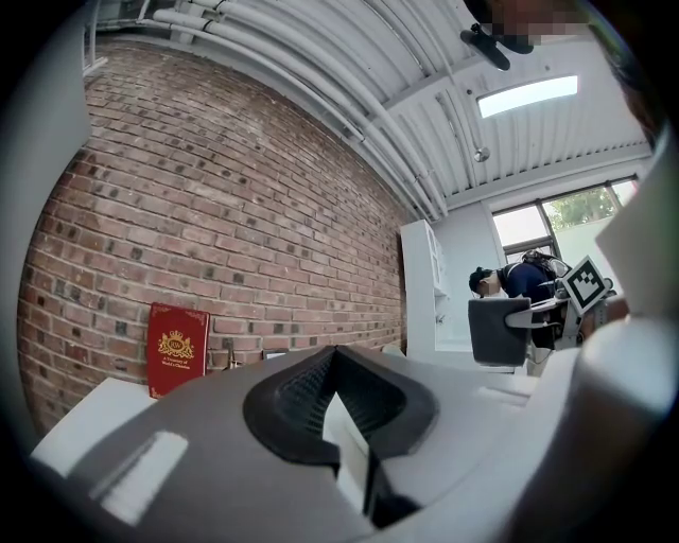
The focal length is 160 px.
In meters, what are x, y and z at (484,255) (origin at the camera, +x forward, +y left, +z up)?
(1.892, -2.209, 0.206)

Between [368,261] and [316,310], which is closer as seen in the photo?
[316,310]

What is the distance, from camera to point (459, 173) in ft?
6.118

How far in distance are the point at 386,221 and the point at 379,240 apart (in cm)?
33.1

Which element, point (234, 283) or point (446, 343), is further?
point (446, 343)

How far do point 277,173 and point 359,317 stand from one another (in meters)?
0.944

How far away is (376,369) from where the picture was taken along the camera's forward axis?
2.92 inches

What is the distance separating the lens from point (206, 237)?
0.472 m

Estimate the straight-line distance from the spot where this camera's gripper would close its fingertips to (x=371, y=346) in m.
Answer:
1.046

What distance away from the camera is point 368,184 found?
141.6 cm

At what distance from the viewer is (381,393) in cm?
6.5

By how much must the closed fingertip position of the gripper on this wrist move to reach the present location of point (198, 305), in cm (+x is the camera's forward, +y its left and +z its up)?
(31.4, 46.1, -6.9)

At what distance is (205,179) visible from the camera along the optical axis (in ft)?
1.567

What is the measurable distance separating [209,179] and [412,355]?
1.743 metres

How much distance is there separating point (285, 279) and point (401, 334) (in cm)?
119.4

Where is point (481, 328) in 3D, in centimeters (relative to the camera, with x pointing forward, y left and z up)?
(24.6, -29.0, -12.0)

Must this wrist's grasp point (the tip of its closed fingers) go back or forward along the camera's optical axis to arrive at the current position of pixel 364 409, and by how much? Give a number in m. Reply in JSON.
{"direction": "back", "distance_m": 0.037}

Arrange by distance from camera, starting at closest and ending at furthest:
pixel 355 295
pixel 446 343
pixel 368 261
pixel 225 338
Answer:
pixel 225 338 < pixel 355 295 < pixel 368 261 < pixel 446 343

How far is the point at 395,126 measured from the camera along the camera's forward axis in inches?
41.92

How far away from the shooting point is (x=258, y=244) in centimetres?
61.2

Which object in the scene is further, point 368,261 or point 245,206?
point 368,261

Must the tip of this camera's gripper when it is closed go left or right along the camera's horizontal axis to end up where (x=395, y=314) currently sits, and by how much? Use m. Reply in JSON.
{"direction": "right", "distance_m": 0.498}

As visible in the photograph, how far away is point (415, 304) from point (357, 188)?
1113 millimetres

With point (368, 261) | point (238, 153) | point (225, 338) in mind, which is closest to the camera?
point (225, 338)

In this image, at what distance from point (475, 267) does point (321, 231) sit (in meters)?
2.401

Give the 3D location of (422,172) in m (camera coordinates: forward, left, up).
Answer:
(1.538, -0.983, 1.105)

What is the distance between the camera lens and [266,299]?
599mm
